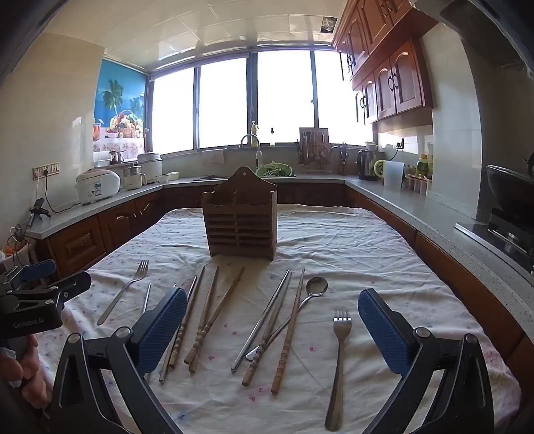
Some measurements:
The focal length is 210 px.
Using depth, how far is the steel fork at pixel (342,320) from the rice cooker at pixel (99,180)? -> around 148.5 centimeters
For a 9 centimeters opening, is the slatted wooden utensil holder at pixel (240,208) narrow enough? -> no
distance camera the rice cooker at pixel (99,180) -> around 96.5 centimeters
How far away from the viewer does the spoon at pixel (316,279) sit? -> around 33.3 centimeters
